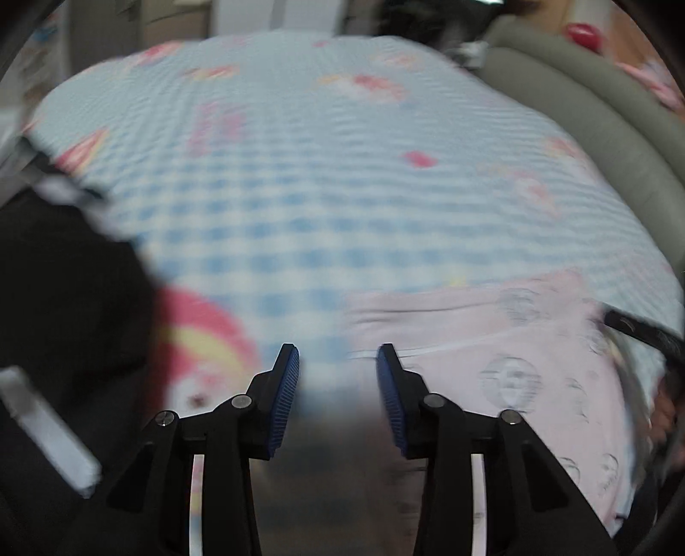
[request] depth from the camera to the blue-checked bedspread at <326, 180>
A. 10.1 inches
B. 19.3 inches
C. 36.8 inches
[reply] A
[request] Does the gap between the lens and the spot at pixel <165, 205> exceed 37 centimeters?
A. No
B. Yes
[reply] A
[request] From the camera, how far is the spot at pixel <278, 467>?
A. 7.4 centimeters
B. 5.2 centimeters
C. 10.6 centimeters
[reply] C
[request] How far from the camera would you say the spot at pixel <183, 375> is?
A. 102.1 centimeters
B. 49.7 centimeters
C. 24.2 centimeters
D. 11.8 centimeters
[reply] D
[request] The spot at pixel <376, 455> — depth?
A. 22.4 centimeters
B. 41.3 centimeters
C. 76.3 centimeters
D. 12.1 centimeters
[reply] D
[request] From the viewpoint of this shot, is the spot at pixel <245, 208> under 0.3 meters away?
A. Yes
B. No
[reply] A
